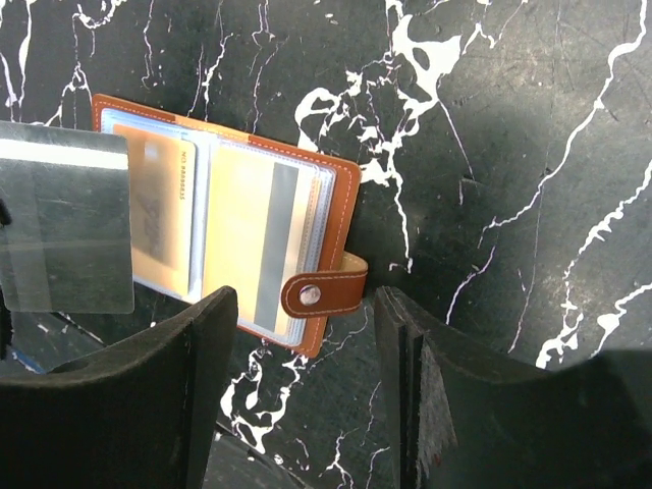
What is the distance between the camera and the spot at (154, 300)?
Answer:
roughly 25.2 cm
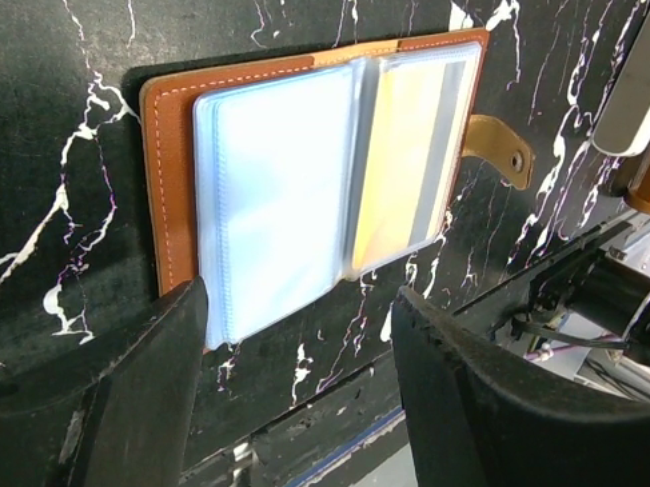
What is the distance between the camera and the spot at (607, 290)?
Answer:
roughly 48.0 cm
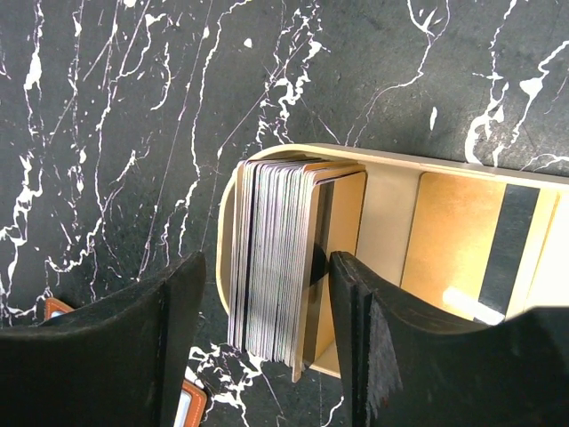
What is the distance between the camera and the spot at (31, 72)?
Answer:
roughly 24.6 cm
